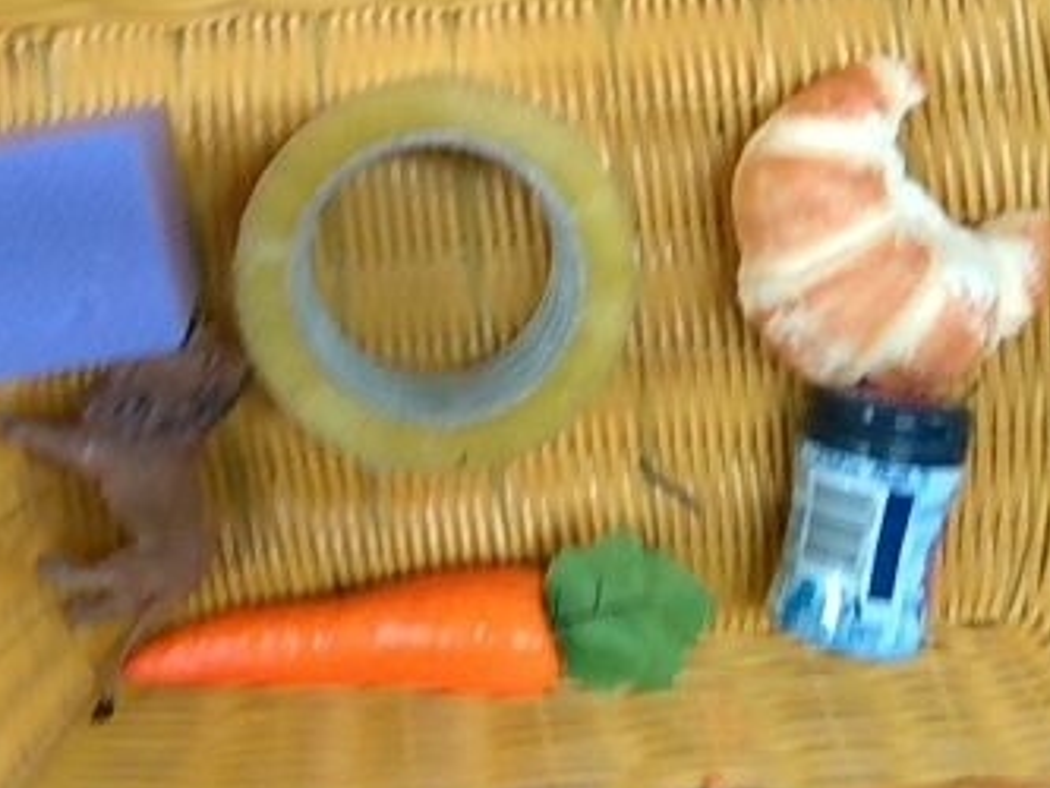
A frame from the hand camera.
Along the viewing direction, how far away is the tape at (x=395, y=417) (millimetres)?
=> 349 mm
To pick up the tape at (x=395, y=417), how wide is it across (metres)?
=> 0.110 m
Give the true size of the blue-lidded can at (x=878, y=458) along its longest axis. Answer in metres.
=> 0.075 m
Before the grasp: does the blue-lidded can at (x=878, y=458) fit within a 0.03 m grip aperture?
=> No
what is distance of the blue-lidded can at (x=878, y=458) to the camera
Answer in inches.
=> 13.9 in
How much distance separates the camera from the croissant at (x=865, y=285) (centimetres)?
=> 33.8 cm
